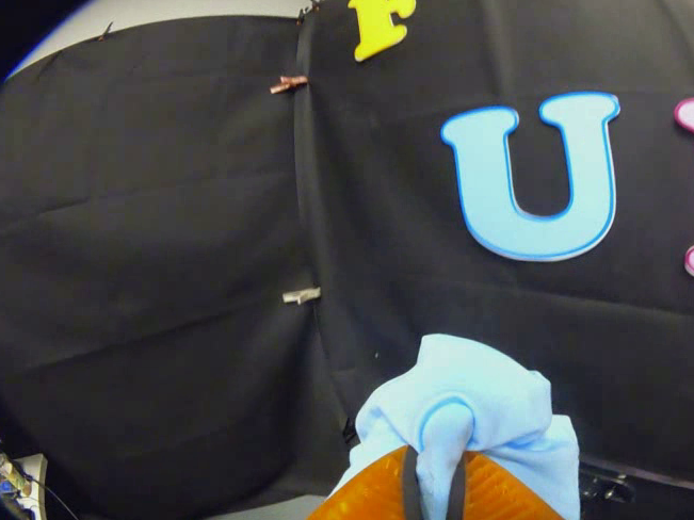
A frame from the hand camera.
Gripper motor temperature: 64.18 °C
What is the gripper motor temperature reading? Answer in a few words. 64.18 °C
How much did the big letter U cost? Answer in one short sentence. The photo doesn't show what it cost, so I can't tell.
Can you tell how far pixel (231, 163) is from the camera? 0.895 m.
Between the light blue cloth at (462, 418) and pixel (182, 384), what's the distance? 0.902 m.
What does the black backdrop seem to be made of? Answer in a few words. Some kind of fabric
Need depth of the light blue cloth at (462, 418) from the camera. 0.119 m.
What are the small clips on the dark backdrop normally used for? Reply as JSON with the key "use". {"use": "holding pieces of fabric or other light items together"}
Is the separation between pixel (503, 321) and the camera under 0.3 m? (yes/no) No.
